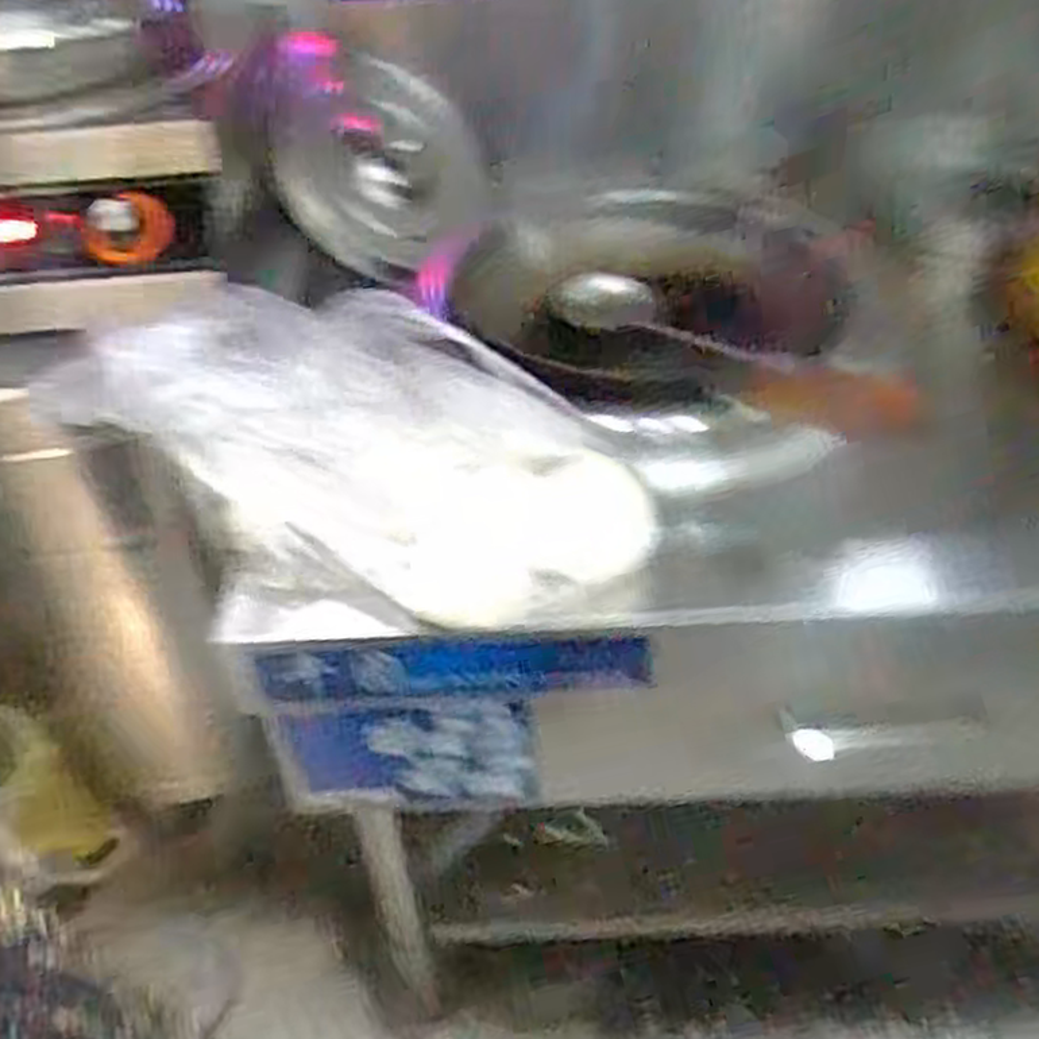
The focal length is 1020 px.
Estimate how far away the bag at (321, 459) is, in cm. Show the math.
Edge pixels: (132, 326), (583, 604)
Real span ≈ 36.0 cm
Span in pixels = √((583 − 132)² + (604 − 326)²) = 530 px
Distance from the camera = focal length × real span / span in pixels = 1020 × 36.0 / 530 = 69.3 cm
